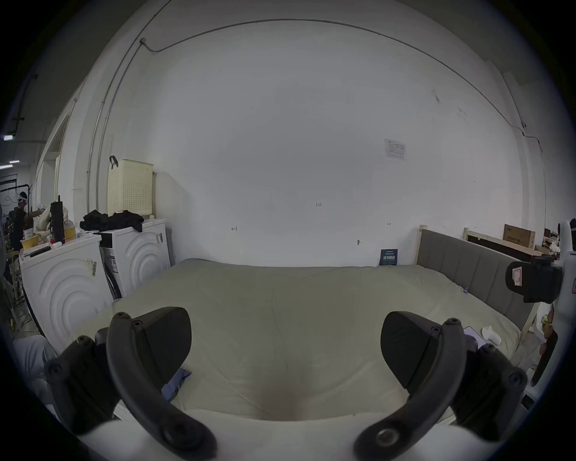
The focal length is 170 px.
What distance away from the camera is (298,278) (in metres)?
1.029

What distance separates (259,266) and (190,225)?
2.226 ft

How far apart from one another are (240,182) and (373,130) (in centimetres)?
115.1

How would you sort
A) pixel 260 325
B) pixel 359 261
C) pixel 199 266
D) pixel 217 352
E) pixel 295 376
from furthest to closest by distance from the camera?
1. pixel 359 261
2. pixel 199 266
3. pixel 260 325
4. pixel 217 352
5. pixel 295 376

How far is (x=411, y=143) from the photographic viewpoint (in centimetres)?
111.1

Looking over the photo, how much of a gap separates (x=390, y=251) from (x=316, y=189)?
0.818m

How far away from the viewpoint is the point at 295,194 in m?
1.221

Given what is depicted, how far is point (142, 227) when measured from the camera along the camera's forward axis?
0.886m

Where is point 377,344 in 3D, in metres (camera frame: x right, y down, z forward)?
(0.319, 0.403, 0.466)

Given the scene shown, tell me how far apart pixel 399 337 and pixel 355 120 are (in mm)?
1481

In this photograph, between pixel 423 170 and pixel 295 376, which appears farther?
pixel 423 170

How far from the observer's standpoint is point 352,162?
116.9 centimetres

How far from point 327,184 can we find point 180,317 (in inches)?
48.99

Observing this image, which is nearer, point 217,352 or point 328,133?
point 217,352

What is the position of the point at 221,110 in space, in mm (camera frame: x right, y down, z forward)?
(-557, -1000, 1113)

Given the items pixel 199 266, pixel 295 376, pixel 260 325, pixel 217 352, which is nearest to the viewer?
pixel 295 376

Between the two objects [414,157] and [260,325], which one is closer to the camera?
[260,325]

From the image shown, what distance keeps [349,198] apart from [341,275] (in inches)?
22.27

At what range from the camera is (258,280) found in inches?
38.87

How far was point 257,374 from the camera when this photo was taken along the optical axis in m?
0.369

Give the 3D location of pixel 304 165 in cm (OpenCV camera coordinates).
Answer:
(11.7, -48.2, 118.5)

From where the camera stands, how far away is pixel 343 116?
1.105 m

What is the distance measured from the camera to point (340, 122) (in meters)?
1.116
